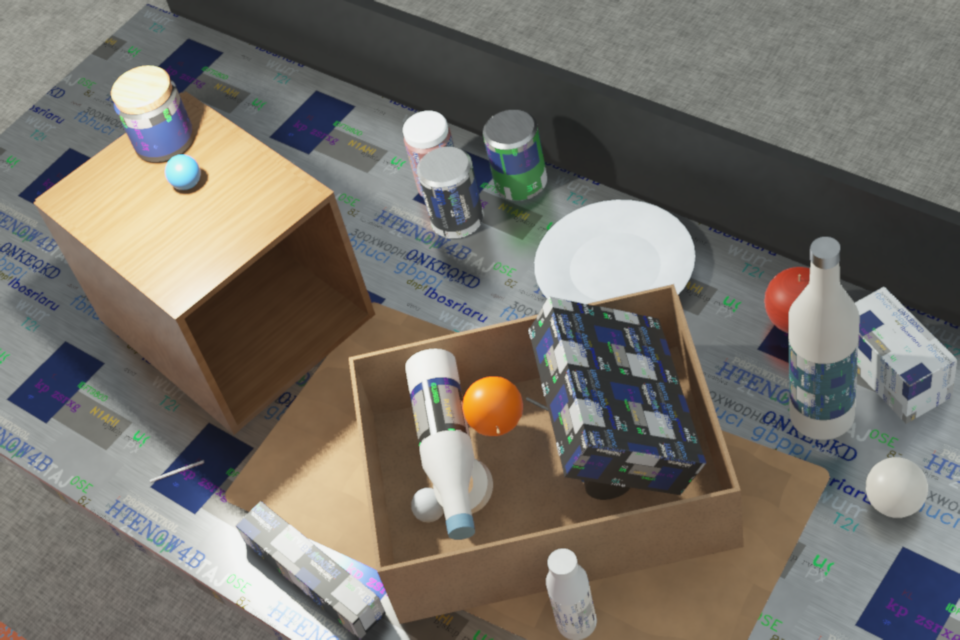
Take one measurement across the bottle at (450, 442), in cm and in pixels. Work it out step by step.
Physical size ≈ 5.8 cm
Edges: (420, 449), (470, 439)
Size in pixels = √((470 − 420)² + (449 − 439)²) = 51 px
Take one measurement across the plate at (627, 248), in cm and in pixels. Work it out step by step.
Physical size ≈ 20.6 cm
Edges: (535, 259), (691, 242)
Size in pixels = √((691 − 535)² + (259 − 242)²) = 157 px
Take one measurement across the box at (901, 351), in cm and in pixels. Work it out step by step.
Physical size ≈ 9.6 cm
Edges: (868, 383), (925, 329)
Size in pixels = √((925 − 868)² + (383 − 329)²) = 79 px
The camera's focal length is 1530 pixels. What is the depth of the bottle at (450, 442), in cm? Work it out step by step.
Depth = focal length × physical size ÷ size in pixels = 1530 × 5.8 ÷ 51 = 174.0 cm
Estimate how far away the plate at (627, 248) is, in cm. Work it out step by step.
Depth = focal length × physical size ÷ size in pixels = 1530 × 20.6 ÷ 157 = 200.8 cm
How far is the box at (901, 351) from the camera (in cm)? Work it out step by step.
Depth = focal length × physical size ÷ size in pixels = 1530 × 9.6 ÷ 79 = 185.9 cm
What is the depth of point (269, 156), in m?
1.906
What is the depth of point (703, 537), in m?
1.698
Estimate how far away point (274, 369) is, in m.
1.989
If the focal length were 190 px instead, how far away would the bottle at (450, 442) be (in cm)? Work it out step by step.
Depth = focal length × physical size ÷ size in pixels = 190 × 5.8 ÷ 51 = 21.6 cm
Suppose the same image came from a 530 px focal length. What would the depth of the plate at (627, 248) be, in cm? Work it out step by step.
Depth = focal length × physical size ÷ size in pixels = 530 × 20.6 ÷ 157 = 69.5 cm
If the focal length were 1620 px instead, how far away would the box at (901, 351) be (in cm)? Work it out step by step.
Depth = focal length × physical size ÷ size in pixels = 1620 × 9.6 ÷ 79 = 196.9 cm
